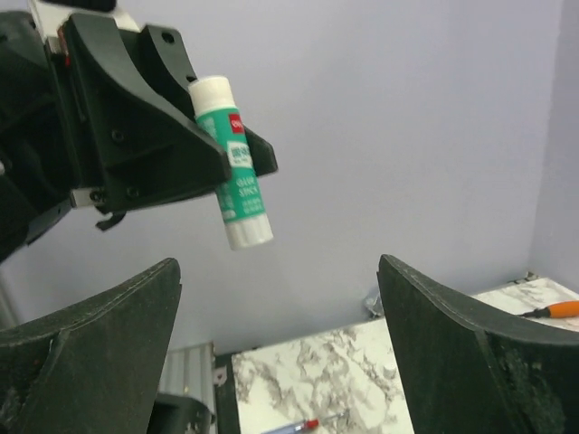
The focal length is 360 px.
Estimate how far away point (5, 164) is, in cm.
23.2
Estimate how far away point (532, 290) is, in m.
0.742
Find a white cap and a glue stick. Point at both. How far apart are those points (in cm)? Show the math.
White cap: at (210, 92), depth ~ 14.9 cm
Glue stick: at (248, 228), depth ~ 15.1 cm
Gap across the image ~ 5.9 cm
Depth gap = 15.1 - 14.9 = 0.2 cm
Straight-line distance = sqrt(gap across the image**2 + depth gap**2) = sqrt(5.9**2 + 0.2**2) = 5.9 cm
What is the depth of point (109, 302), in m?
0.095
